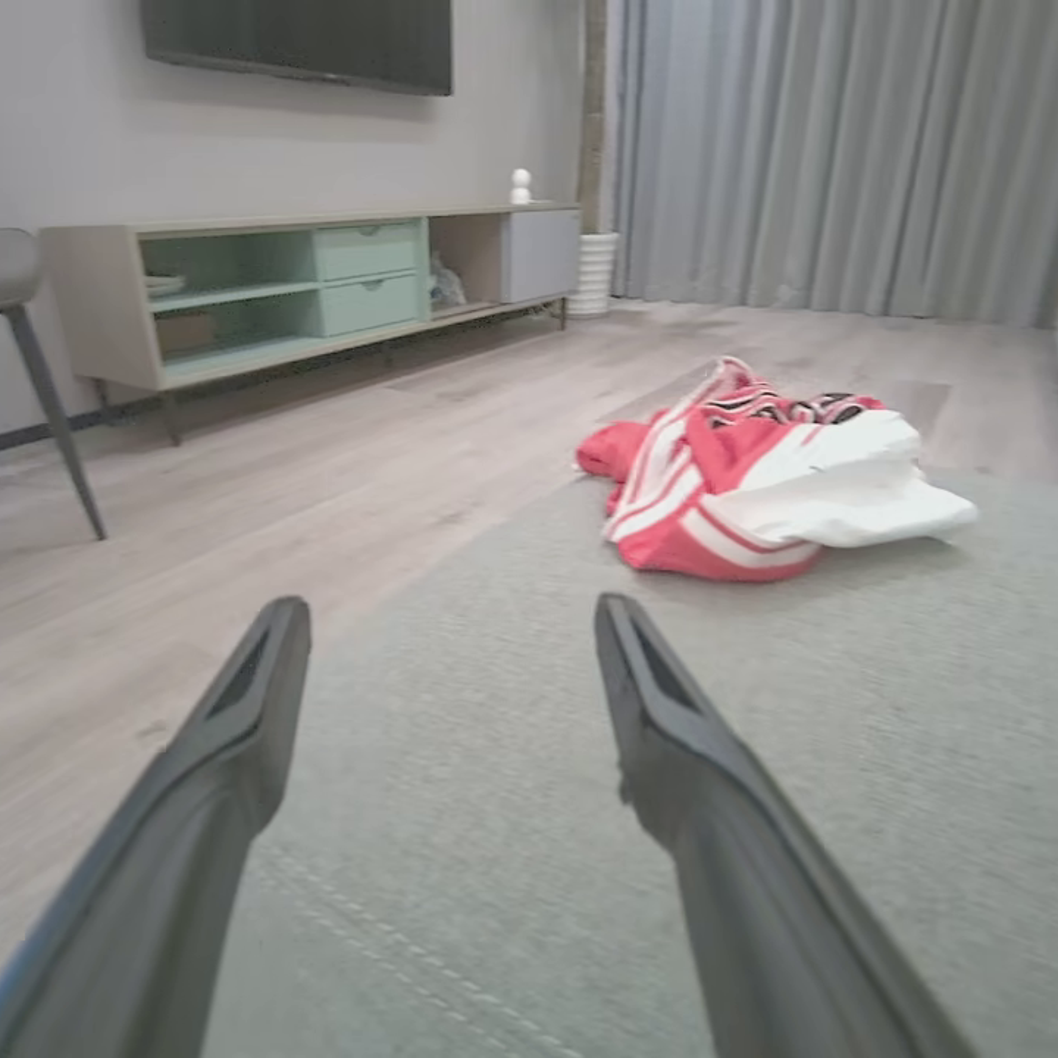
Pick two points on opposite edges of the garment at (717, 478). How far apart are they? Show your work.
Actual size ≈ 15.1 cm
Opposite edges: (607, 511), (907, 423)
Apparent size = sqrt((907 - 607)^2 + (511 - 423)^2) = 313 px
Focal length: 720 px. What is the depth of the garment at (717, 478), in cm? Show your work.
Depth = focal length * actual size / apparent size = 720 * 15.1 / 313 = 34.7 cm
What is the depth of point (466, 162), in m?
2.833
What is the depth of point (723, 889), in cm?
6.3
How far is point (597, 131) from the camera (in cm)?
313.4
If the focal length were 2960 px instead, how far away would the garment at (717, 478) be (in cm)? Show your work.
Depth = focal length * actual size / apparent size = 2960 * 15.1 / 313 = 142.8 cm
